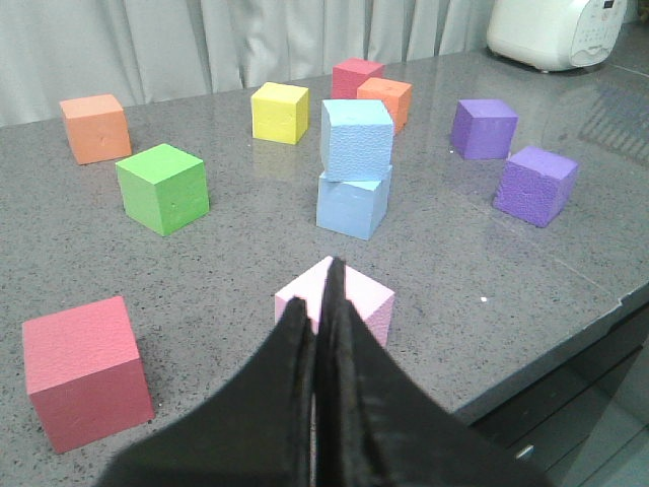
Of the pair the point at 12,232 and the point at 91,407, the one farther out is the point at 12,232.
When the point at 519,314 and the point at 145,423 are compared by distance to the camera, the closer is the point at 145,423.
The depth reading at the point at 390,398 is 3.0in.
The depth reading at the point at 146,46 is 28.6in.
